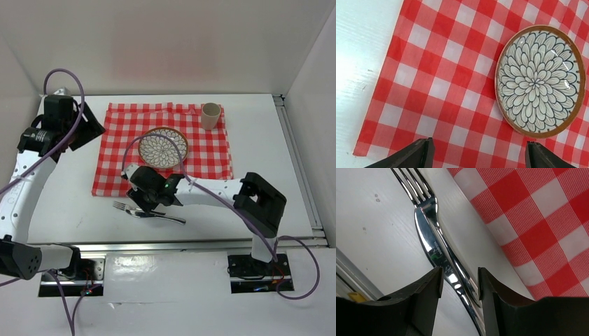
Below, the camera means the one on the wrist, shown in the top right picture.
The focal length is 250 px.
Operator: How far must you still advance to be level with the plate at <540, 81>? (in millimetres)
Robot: 278 millimetres or so.
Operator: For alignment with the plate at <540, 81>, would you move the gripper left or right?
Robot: Looks like right.
